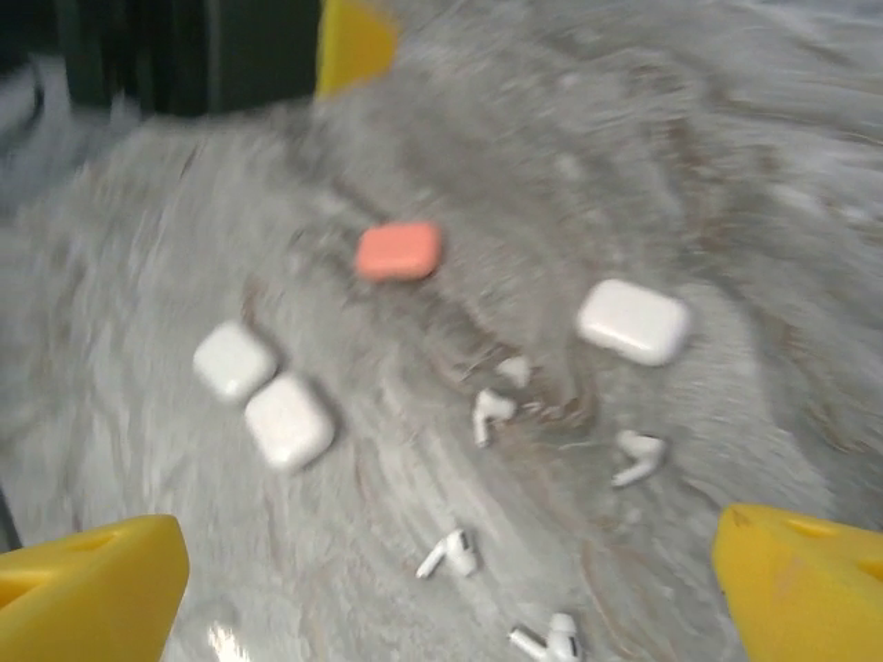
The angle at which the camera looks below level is 54 deg.
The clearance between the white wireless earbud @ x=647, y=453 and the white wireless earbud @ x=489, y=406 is 56 mm.
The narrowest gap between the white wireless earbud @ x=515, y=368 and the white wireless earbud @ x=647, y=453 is 61 mm.
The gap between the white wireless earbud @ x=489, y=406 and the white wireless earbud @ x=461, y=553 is 50 mm.
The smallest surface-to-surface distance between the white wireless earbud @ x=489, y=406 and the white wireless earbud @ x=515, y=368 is 15 mm.
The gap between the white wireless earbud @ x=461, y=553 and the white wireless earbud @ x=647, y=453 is 78 mm.
